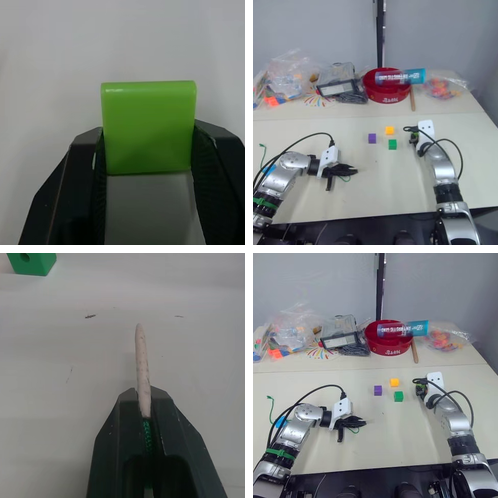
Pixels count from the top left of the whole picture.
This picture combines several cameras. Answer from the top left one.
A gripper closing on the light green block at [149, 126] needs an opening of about 2.8 centimeters.
